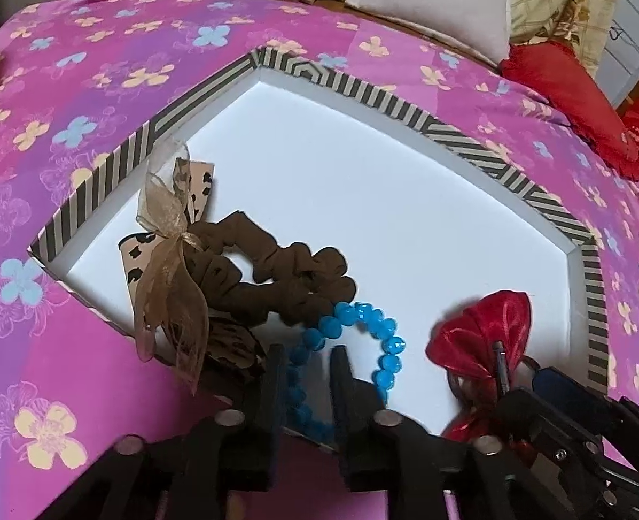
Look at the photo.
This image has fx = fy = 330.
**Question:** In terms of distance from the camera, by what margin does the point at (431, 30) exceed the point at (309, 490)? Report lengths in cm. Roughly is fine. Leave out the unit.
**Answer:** 45

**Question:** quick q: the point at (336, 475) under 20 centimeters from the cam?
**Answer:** Yes.

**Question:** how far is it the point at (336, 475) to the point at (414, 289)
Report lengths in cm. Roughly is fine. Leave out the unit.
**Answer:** 11

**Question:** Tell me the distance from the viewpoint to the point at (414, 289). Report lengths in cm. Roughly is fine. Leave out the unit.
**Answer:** 19

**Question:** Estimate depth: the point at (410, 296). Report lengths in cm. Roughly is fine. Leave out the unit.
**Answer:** 18

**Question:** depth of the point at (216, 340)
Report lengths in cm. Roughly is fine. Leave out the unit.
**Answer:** 12

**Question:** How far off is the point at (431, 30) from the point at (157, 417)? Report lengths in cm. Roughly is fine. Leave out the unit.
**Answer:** 80

